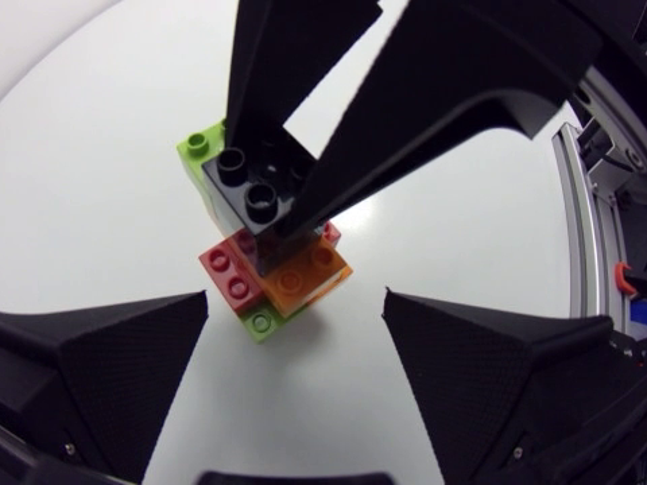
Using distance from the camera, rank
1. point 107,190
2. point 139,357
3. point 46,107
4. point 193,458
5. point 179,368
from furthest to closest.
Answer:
point 46,107 → point 107,190 → point 193,458 → point 179,368 → point 139,357

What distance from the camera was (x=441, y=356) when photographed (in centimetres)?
7.7

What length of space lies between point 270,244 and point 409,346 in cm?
5.7

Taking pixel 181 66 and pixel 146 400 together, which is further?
pixel 181 66

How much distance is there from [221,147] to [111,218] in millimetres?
167

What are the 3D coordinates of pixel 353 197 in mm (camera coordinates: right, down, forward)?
(8, -12, 79)

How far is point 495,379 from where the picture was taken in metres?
0.054

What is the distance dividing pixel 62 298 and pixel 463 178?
0.369m

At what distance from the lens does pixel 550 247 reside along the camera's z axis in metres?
0.250

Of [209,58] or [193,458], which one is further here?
[209,58]

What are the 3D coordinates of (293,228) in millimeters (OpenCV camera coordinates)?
(-8, -4, 85)

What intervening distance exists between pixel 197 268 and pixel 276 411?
113 millimetres

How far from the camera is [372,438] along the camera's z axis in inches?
6.76

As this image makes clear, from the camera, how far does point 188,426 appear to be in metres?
0.160

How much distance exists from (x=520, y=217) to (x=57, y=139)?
50.9cm

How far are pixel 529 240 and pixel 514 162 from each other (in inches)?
3.83

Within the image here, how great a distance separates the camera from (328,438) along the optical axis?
169 millimetres

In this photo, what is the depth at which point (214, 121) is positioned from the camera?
0.262m

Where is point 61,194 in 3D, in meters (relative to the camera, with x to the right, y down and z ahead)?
(-0.250, -0.041, 0.211)

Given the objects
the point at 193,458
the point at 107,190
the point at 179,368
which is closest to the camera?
the point at 179,368

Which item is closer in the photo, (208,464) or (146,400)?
(146,400)

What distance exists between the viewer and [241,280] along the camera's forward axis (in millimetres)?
133

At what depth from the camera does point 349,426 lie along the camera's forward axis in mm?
174
